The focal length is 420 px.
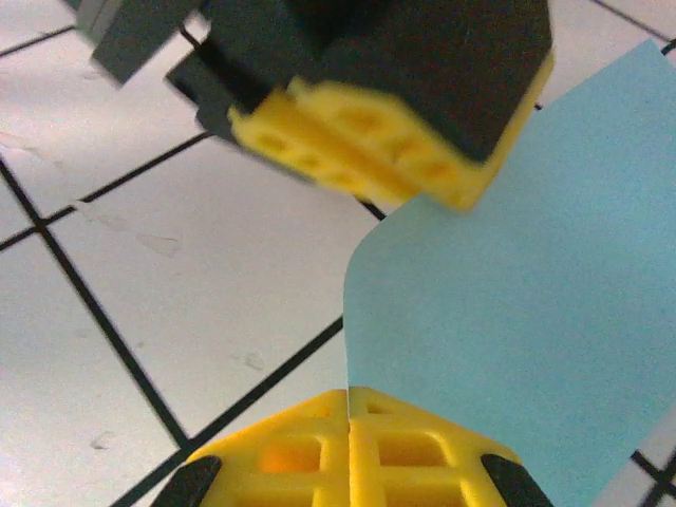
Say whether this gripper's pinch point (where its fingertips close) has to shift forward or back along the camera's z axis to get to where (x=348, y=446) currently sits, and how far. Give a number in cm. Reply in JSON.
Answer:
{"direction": "back", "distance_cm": 2.7}

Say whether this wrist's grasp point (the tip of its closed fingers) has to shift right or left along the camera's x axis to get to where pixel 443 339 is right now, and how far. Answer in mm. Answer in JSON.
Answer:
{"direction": "right", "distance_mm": 31}

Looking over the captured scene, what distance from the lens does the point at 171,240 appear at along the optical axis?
0.153 meters

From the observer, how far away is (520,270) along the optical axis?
137 millimetres

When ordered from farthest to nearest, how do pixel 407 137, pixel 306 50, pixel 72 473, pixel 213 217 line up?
1. pixel 213 217
2. pixel 72 473
3. pixel 407 137
4. pixel 306 50

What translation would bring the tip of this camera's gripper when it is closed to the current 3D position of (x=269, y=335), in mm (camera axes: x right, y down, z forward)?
(-24, -9, 45)

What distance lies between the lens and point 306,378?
0.433 feet

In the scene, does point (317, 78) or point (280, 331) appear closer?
point (317, 78)

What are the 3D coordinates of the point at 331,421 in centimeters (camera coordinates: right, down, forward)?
(-0.1, 2.9, 7.4)

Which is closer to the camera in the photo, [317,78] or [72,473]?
[317,78]

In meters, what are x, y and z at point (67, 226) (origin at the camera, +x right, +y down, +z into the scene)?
(-0.100, -0.012, 0.153)

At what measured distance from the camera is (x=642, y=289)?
0.469 feet

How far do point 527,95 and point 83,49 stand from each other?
207 millimetres

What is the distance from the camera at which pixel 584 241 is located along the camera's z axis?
14.5cm

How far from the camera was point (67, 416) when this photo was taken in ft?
0.404

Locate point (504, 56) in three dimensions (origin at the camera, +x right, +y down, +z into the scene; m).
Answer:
(0.031, -0.038, 0.077)

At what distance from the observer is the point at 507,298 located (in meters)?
0.135

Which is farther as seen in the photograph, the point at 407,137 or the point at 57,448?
the point at 57,448

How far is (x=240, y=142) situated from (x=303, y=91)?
1.55 inches

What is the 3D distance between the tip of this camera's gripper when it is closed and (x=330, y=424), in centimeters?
2.1

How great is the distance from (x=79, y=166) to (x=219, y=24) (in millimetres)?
132

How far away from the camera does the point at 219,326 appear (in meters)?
0.138

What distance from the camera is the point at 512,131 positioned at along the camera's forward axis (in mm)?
84

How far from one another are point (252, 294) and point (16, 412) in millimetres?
77

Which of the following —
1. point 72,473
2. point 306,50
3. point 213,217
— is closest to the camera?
point 306,50

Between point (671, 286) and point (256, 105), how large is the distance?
5.95 inches

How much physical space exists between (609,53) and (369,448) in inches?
9.71
